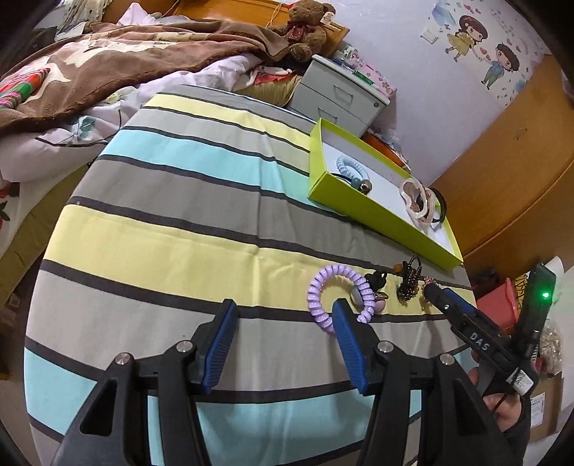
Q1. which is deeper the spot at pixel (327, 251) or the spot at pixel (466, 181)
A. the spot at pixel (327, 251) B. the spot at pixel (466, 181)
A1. B. the spot at pixel (466, 181)

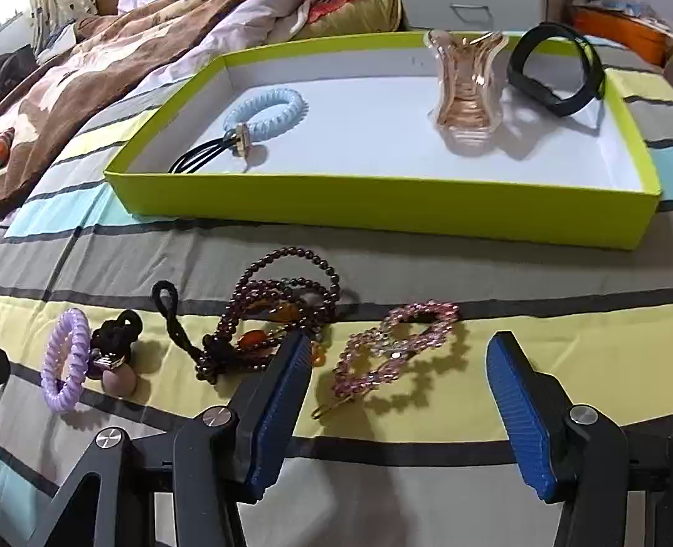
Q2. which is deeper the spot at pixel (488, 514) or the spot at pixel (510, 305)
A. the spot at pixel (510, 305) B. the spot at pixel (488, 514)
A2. A. the spot at pixel (510, 305)

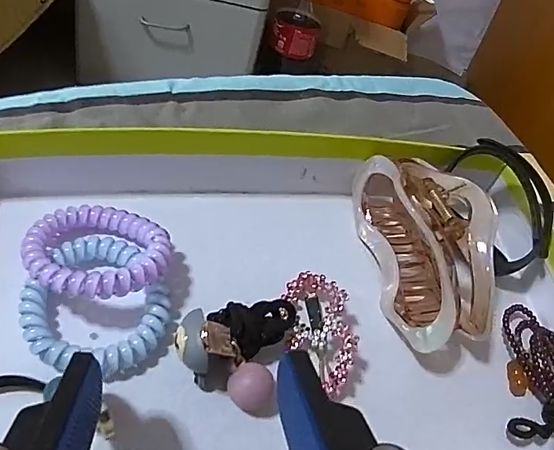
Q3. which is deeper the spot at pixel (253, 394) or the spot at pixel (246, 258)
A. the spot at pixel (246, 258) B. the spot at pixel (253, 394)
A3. A. the spot at pixel (246, 258)

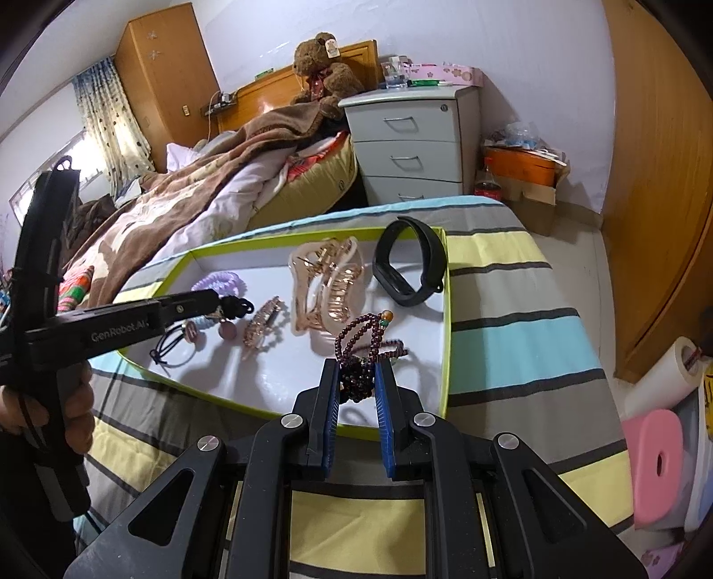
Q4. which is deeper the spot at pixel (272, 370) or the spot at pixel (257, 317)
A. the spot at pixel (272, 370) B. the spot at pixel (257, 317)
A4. B. the spot at pixel (257, 317)

